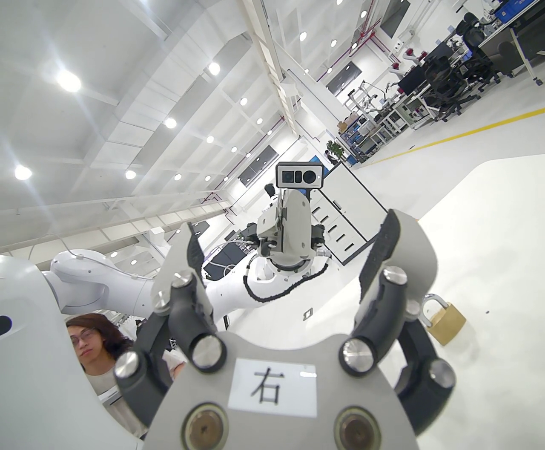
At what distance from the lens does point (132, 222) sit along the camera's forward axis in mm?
5476

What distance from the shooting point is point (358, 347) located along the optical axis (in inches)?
2.42

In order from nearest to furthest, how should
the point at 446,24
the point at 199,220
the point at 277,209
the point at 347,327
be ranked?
the point at 277,209 < the point at 347,327 < the point at 446,24 < the point at 199,220

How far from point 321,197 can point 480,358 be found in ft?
7.04

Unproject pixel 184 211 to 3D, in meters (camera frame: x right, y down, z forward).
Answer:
(-3.261, -0.132, 7.026)

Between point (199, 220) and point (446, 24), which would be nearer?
point (446, 24)

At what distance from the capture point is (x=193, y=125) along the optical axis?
5147 millimetres

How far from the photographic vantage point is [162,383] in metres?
0.07

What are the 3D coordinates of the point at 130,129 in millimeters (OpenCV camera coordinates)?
(-2793, -1626, 3689)

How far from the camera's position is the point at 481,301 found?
0.830 ft

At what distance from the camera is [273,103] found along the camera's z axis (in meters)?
6.61

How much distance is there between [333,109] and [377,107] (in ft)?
3.95

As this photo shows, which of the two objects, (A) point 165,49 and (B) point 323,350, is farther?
(A) point 165,49

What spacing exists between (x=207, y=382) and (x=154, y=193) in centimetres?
687.6

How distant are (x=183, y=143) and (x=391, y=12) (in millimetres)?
7087

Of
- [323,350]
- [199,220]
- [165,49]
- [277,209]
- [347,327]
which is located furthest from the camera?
[199,220]

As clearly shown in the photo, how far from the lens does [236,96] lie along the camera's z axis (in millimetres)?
5553

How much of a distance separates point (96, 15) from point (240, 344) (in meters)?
3.78

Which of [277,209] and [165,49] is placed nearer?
[277,209]

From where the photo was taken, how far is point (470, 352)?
0.722 feet

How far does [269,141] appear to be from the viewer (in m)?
7.05

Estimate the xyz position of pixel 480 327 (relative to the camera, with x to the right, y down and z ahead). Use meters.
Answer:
(0.245, 0.136, 0.232)

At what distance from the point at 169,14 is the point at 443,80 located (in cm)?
469.1
